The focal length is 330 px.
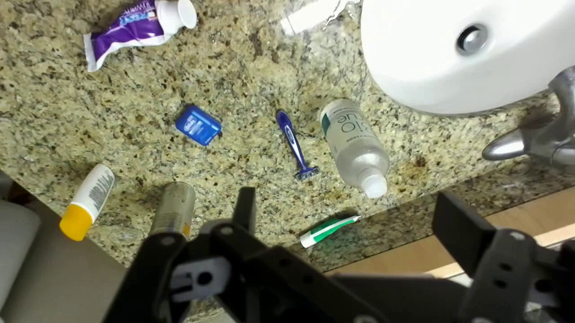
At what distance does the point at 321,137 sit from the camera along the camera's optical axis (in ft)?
1.611

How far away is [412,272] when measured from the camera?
507mm

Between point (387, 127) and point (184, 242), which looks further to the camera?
point (387, 127)

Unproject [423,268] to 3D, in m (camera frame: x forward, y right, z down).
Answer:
(0.505, 0.208, 0.162)

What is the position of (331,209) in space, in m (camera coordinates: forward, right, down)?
(0.587, 0.078, 0.083)

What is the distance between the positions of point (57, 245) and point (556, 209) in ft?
3.856

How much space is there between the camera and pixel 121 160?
47.5 cm

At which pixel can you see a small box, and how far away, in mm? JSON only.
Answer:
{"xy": [197, 124], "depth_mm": 433}

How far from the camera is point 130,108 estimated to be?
430 millimetres

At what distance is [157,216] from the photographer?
45.4cm

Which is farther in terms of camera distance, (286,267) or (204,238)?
(204,238)

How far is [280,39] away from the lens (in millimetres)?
400

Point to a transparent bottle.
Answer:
(355, 143)

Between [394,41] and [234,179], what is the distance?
0.995ft

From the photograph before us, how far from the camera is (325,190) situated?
21.87 inches

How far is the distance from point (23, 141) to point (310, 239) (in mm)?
456

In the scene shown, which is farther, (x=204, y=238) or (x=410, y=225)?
(x=410, y=225)

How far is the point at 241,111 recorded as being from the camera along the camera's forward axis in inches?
17.75

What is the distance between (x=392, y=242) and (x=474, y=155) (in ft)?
0.644
